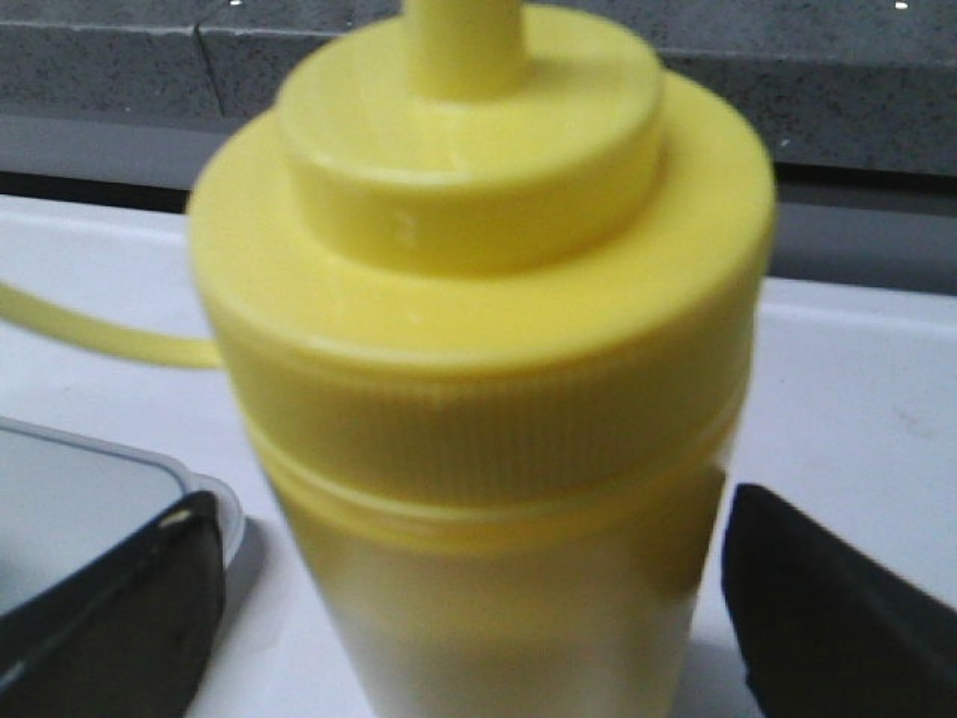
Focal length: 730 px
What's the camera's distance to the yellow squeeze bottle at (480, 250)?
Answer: around 60 millimeters
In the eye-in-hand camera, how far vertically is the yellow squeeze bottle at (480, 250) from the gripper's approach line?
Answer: up 57 millimeters
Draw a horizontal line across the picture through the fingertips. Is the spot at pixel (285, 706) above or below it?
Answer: below
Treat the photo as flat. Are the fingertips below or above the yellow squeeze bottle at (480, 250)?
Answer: below
